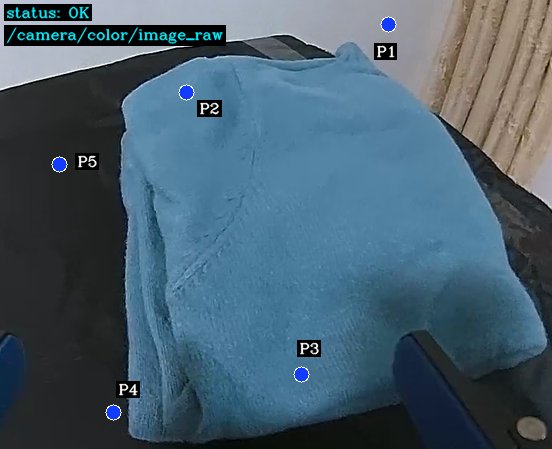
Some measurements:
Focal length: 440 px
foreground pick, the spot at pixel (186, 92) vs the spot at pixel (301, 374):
the spot at pixel (301, 374)
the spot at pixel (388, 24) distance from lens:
101.4 cm
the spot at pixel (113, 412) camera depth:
20.6 cm
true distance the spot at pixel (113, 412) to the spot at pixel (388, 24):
107.5 cm
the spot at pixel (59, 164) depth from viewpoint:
31.8 cm
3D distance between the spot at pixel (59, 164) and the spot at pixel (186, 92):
11.9 cm
